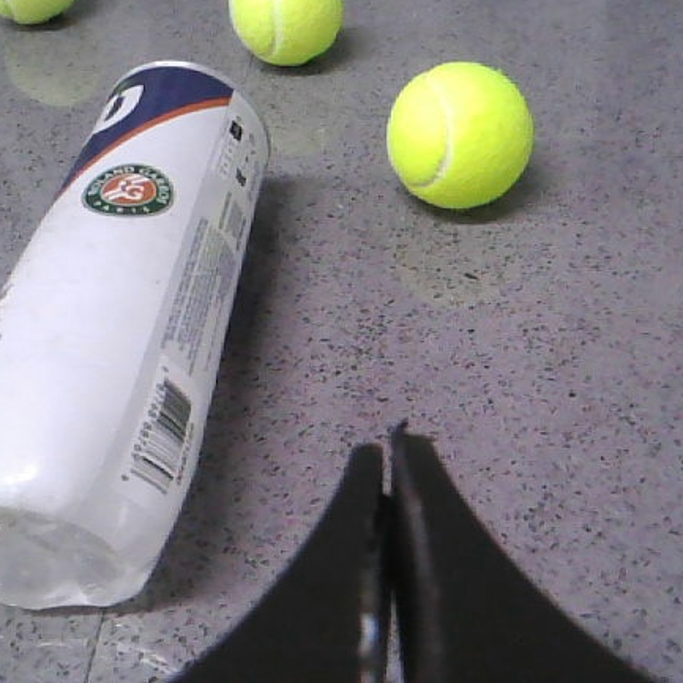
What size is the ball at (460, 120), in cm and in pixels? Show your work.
Real size ≈ 6.5 cm
Endpoints: (460, 62), (460, 209)
Apparent size = 209 − 62 = 147 px
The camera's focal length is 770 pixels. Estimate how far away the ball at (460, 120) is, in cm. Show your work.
Distance = focal length × real size / apparent size = 770 × 6.5 / 147 = 34.0 cm
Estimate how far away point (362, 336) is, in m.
0.312
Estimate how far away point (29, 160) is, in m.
0.421
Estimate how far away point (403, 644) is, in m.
0.096
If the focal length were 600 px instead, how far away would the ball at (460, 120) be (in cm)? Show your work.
Distance = focal length × real size / apparent size = 600 × 6.5 / 147 = 26.5 cm
